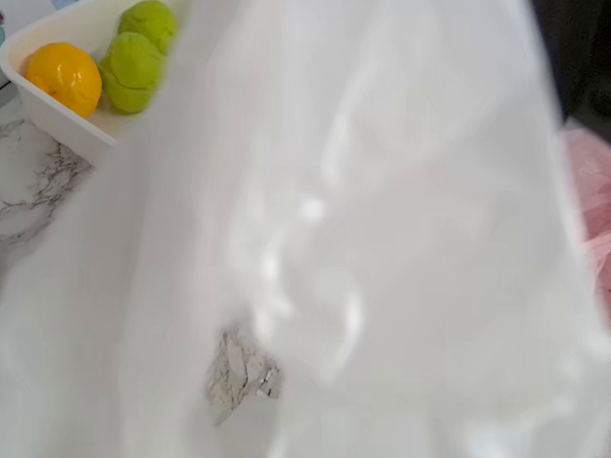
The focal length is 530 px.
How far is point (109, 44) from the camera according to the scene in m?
0.579

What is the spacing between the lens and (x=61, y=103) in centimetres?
49.4

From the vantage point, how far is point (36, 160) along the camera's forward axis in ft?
1.656

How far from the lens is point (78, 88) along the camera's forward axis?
494mm

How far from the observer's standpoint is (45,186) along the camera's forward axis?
488 mm

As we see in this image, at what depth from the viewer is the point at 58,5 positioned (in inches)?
24.48

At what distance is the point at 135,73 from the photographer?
52.8 centimetres
